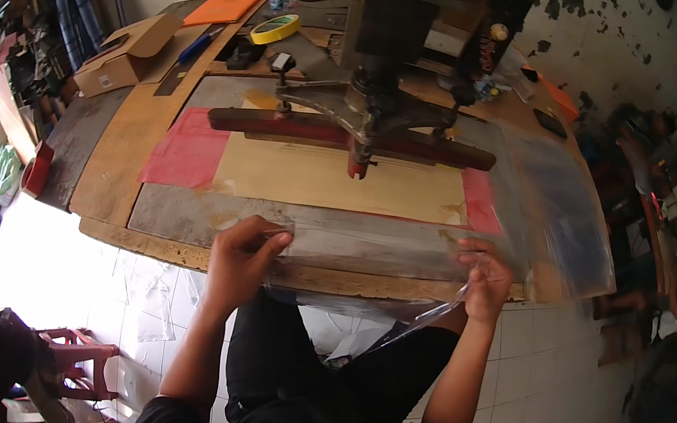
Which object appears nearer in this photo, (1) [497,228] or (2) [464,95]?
(2) [464,95]

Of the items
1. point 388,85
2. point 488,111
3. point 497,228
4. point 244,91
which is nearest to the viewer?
point 388,85

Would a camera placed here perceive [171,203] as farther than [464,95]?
Yes

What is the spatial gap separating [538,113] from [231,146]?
90.6 centimetres

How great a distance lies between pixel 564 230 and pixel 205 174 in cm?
76.5

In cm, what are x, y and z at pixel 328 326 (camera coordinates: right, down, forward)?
(-4.5, 53.5, 115.2)

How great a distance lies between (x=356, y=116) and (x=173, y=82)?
1.671 feet

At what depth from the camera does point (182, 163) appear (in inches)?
16.41

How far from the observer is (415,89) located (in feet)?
1.88

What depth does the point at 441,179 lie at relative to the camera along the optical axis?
18.32 inches

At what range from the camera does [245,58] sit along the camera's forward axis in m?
0.53

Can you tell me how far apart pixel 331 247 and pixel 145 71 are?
2.330 ft

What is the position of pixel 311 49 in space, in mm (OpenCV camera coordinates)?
(-43, -258, 362)

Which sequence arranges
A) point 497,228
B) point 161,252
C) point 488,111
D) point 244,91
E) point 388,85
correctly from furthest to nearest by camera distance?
point 488,111 → point 244,91 → point 497,228 → point 161,252 → point 388,85

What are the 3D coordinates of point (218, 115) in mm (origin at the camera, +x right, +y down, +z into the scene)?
(-189, -151, 365)

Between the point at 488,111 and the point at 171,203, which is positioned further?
the point at 488,111

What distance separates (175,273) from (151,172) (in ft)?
3.10

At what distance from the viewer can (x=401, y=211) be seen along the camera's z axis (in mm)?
428

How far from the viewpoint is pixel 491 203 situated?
455 millimetres

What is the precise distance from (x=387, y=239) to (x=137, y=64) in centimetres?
84.3

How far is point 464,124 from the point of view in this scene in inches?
21.78

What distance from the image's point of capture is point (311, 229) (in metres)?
0.40

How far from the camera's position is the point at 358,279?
375 millimetres
